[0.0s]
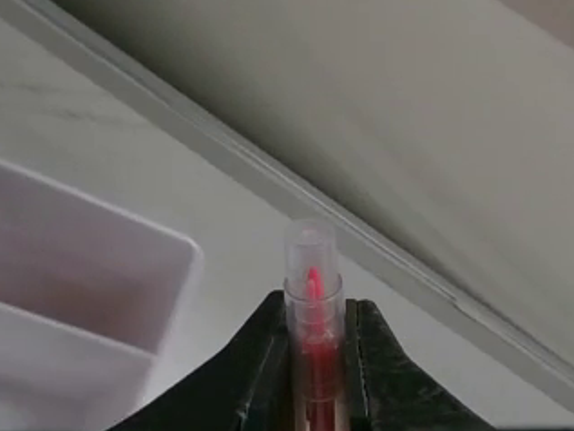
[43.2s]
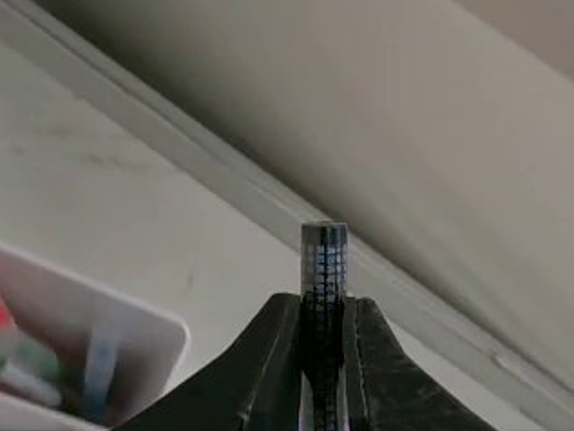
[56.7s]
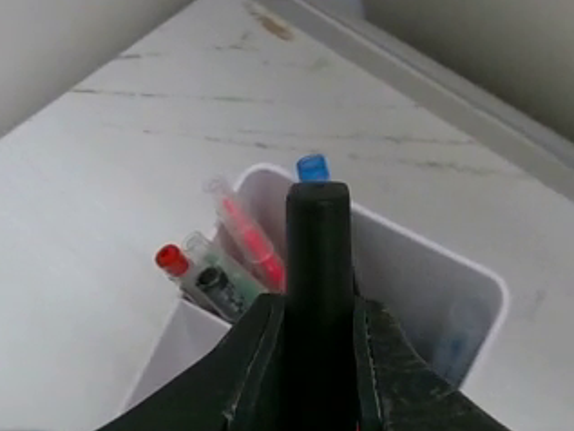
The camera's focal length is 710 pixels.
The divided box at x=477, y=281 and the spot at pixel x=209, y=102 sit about twenty-six centimetres from each other.
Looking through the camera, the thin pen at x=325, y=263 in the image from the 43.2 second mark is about fifteen centimetres away.
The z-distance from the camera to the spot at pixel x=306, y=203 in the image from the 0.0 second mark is fifty-four centimetres.
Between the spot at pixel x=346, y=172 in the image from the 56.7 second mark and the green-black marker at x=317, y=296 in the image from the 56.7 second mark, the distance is twenty-seven centimetres.
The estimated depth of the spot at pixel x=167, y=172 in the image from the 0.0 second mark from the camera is forty-eight centimetres.
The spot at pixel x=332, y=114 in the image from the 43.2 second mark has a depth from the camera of forty-seven centimetres.
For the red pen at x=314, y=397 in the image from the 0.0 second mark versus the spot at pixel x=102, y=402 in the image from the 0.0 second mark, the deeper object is the spot at pixel x=102, y=402 in the image from the 0.0 second mark.
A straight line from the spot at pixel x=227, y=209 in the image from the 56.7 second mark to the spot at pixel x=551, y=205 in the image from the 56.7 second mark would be twenty-two centimetres long.
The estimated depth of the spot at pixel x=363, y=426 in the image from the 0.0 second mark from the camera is eight centimetres.
